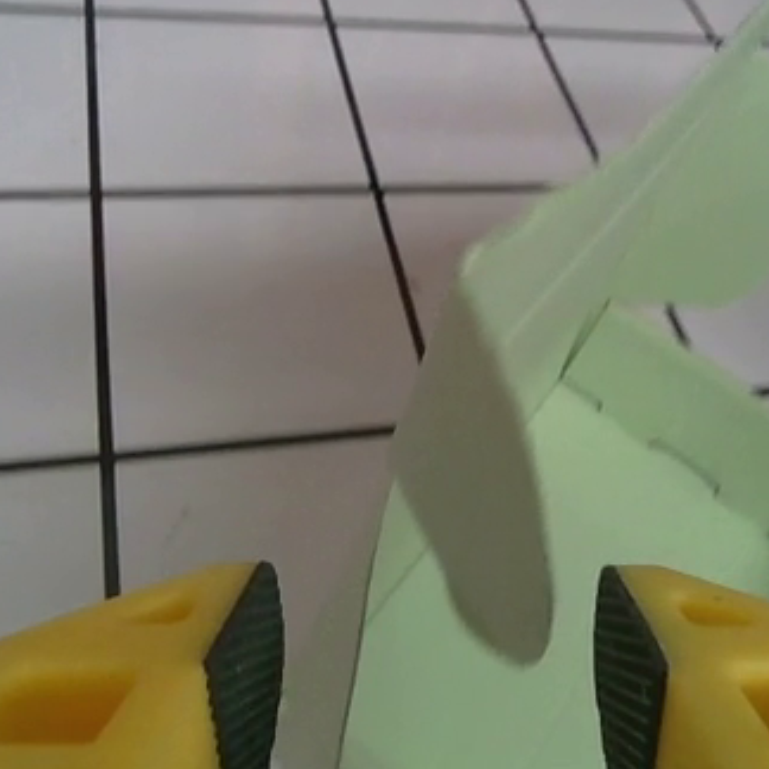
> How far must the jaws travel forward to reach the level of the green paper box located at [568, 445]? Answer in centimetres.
Roughly 17.4 cm.
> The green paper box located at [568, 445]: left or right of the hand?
Right.
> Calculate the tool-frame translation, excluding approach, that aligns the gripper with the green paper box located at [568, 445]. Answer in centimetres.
4.3 cm right, then 11.2 cm down.
